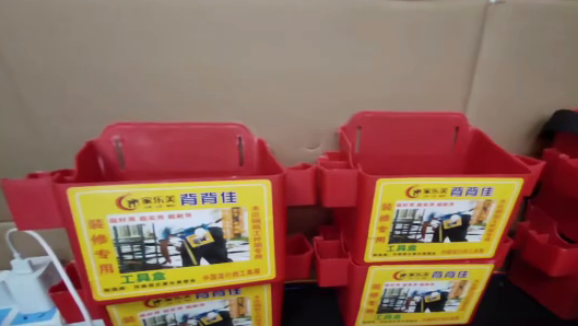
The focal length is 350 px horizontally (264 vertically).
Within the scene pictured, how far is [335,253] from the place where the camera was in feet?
1.15

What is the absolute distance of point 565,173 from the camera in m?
0.31

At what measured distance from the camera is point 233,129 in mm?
347

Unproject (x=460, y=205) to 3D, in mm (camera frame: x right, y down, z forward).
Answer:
(143, 46, 277)

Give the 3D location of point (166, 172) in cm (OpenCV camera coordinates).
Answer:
(-11.3, 1.3, 34.0)

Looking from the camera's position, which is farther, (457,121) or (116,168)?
(457,121)

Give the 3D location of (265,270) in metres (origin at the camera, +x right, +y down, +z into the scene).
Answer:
(-0.018, 0.110, 0.262)

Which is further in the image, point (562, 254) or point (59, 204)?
point (562, 254)

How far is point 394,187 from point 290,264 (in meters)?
0.15

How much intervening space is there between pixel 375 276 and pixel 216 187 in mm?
182

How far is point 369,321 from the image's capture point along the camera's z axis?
32.4cm

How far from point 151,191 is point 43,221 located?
7.3 cm

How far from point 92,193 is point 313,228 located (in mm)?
229

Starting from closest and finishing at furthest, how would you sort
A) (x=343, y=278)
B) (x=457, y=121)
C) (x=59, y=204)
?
(x=59, y=204), (x=343, y=278), (x=457, y=121)

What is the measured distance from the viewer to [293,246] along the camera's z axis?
0.35 meters

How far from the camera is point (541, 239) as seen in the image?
0.35 metres

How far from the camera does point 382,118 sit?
35.6cm

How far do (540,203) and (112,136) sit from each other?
17.87 inches

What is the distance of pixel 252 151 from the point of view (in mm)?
354

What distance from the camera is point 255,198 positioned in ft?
0.83

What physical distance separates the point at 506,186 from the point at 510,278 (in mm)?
242

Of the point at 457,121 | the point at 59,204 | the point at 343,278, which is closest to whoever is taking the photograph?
the point at 59,204
